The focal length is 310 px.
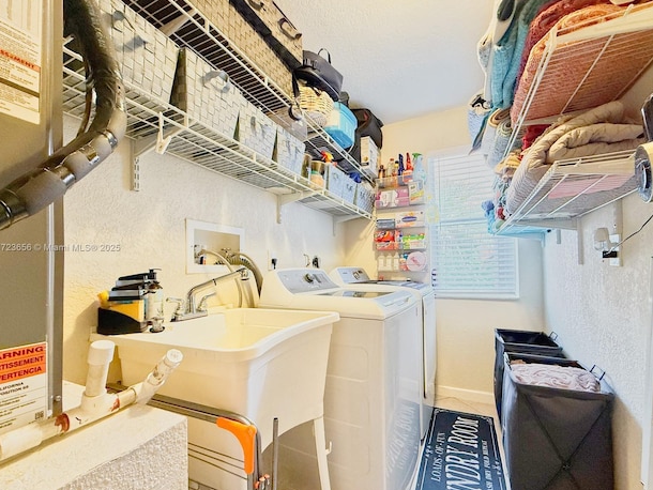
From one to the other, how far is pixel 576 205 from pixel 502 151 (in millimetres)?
545

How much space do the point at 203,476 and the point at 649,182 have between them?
1.33 meters

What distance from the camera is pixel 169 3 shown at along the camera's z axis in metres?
1.09

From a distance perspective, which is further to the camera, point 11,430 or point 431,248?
point 431,248

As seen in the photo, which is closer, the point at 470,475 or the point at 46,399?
the point at 46,399

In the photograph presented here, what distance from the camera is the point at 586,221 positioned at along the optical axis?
60.4 inches

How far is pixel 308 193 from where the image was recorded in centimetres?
212

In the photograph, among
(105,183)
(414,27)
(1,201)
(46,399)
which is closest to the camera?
(1,201)

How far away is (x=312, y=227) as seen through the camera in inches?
107

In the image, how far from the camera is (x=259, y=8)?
53.9 inches

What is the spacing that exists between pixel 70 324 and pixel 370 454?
1.32 meters

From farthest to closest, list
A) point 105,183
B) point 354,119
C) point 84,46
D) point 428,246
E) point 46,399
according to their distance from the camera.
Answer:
point 428,246 → point 354,119 → point 105,183 → point 84,46 → point 46,399

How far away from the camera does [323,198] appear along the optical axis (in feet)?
7.74

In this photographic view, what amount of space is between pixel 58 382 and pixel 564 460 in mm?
1756

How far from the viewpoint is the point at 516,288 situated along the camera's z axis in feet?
9.09

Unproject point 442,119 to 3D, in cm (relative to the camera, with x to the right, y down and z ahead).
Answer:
(115, -124, 306)

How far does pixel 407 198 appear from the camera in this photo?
9.91ft

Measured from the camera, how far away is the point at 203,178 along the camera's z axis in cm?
164

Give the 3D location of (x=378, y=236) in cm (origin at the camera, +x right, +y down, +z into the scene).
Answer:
(53, -8, 314)

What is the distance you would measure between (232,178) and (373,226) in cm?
177

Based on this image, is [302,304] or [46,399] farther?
[302,304]

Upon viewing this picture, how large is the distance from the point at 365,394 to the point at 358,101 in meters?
2.48

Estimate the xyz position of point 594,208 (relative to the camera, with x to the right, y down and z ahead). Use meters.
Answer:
(1.19, -0.16, 1.37)
